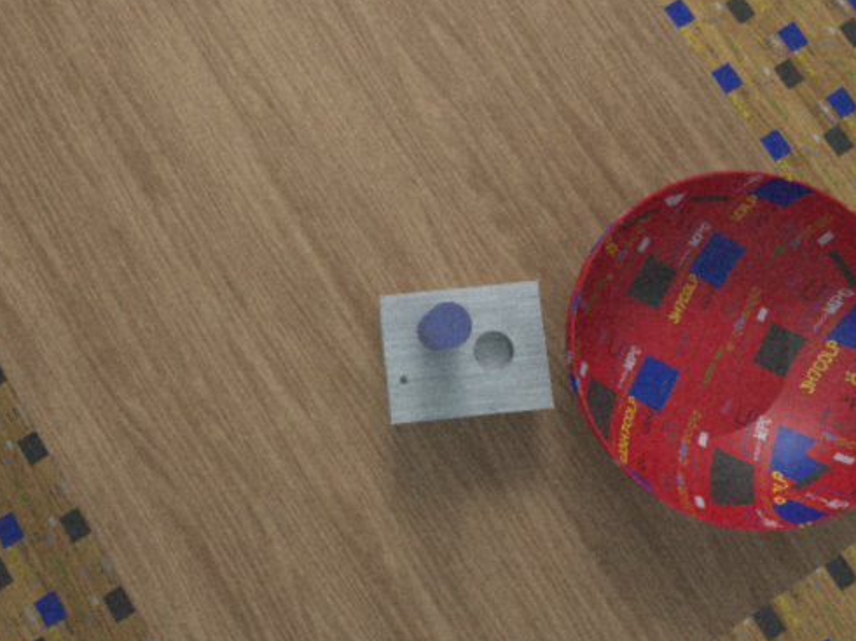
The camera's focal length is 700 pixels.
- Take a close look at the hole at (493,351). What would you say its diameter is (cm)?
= 2.6
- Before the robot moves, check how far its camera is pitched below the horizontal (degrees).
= 84
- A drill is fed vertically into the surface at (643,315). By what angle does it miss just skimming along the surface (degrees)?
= 90
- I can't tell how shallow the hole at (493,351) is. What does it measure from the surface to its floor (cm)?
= 1.6
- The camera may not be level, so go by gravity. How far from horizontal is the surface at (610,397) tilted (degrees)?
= 33
